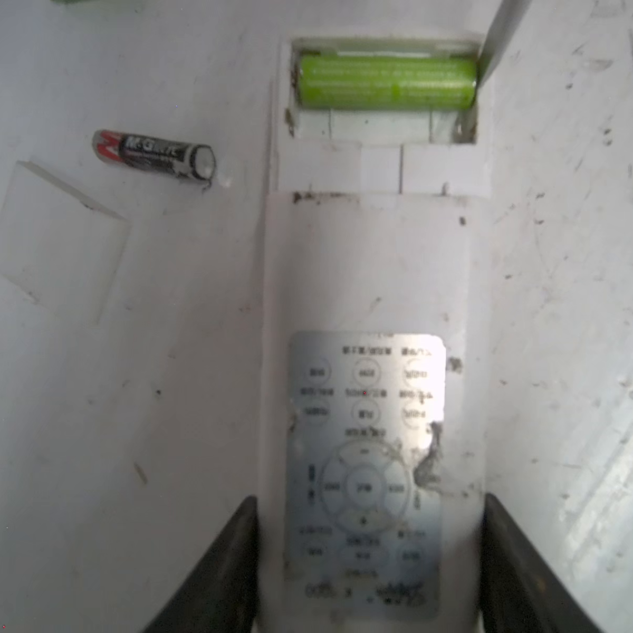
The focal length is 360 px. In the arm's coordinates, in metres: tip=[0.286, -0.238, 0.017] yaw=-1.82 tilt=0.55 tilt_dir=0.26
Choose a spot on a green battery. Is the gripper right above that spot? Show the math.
Green battery: at (340, 82)
Going straight down, the gripper lands at: (365, 514)
Offset right in the image: about -0.003 m
Offset up in the image: about 0.101 m
Image right, in the arm's axes = (cos(yaw), sin(yaw)) = (cos(-1.82), sin(-1.82)) = (-0.247, -0.969)
Image up, in the arm's axes = (-sin(yaw), cos(yaw)) = (0.969, -0.247)
Move = offset right * image right + offset up * image up = -0.003 * (-0.247, -0.969) + 0.101 * (0.969, -0.247) = (0.099, -0.022) m
New position = tip + move = (0.286, -0.238) + (0.099, -0.022) = (0.385, -0.260) m
Distance to move = sqrt(0.099^2 + (-0.022)^2) = 0.101 m
Lined up (within 0.02 m)? 0.101 >= 0.02, so no
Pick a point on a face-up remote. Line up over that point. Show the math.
Face-up remote: at (365, 381)
Going straight down, the gripper lands at: (365, 514)
Offset right in the image: about 0.004 m
Offset up in the image: about 0.036 m
Image right, in the arm's axes = (cos(yaw), sin(yaw)) = (cos(-1.82), sin(-1.82)) = (-0.247, -0.969)
Image up, in the arm's axes = (-sin(yaw), cos(yaw)) = (0.969, -0.247)
Move = offset right * image right + offset up * image up = 0.004 * (-0.247, -0.969) + 0.036 * (0.969, -0.247) = (0.034, -0.013) m
New position = tip + move = (0.286, -0.238) + (0.034, -0.013) = (0.320, -0.251) m
Distance to move = sqrt(0.034^2 + (-0.013)^2) = 0.036 m
Lined up already (within 0.02 m)? 0.036 >= 0.02, so no
